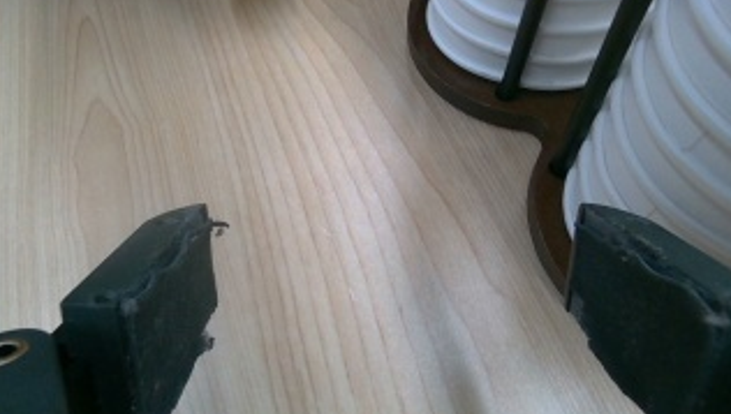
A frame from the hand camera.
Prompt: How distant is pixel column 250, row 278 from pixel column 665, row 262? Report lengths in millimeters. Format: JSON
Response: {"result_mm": 137}

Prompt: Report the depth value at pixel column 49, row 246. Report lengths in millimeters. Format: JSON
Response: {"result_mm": 192}

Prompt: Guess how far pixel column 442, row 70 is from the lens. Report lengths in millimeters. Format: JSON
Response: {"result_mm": 205}

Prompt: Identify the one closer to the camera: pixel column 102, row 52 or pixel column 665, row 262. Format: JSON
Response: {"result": "pixel column 665, row 262"}

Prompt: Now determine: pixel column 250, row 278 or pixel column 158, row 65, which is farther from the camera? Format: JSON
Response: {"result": "pixel column 158, row 65"}

